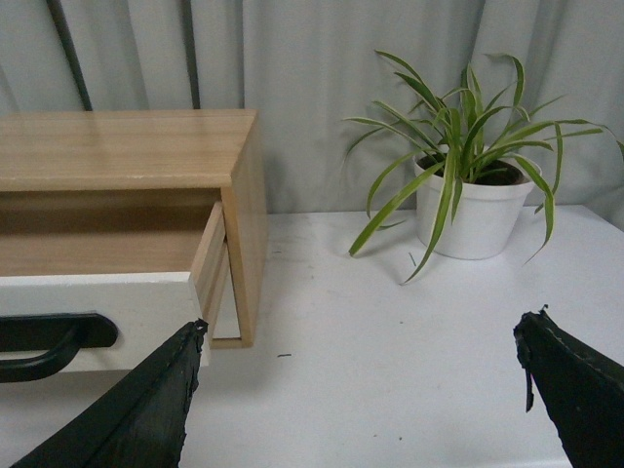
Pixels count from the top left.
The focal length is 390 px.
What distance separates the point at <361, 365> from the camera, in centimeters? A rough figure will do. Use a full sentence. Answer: From the lens, the point at <361, 365> is about 42 cm away.
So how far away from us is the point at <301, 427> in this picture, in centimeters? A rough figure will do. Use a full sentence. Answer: In this image, the depth of the point at <301, 427> is roughly 36 cm.
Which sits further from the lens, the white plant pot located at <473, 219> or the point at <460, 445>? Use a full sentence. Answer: Out of the point at <460, 445> and the white plant pot located at <473, 219>, the one further from the camera is the white plant pot located at <473, 219>.
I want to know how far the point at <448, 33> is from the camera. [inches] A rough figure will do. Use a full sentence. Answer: The point at <448, 33> has a depth from the camera of 22 in.
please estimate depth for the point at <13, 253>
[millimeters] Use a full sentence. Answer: Relative to the camera, the point at <13, 253> sits at a depth of 371 mm.
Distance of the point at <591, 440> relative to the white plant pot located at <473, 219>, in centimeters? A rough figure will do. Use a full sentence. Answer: The real-world distance between the white plant pot located at <473, 219> and the point at <591, 440> is approximately 49 cm.
